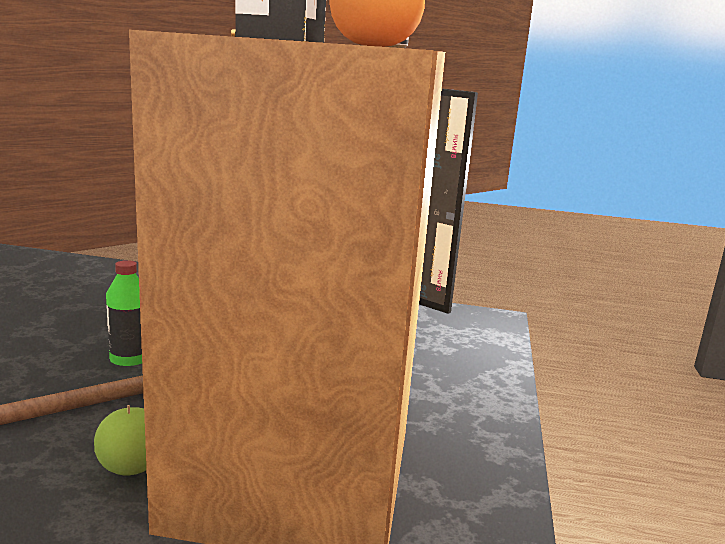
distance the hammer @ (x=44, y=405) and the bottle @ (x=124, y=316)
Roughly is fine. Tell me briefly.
From the hammer @ (x=44, y=405) to the bottle @ (x=124, y=316) it is 18 centimeters.

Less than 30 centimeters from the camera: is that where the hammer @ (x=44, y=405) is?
No

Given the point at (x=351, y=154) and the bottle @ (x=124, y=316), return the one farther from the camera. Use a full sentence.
From the camera's viewpoint, the farther of the point at (x=351, y=154) and the bottle @ (x=124, y=316) is the bottle @ (x=124, y=316).

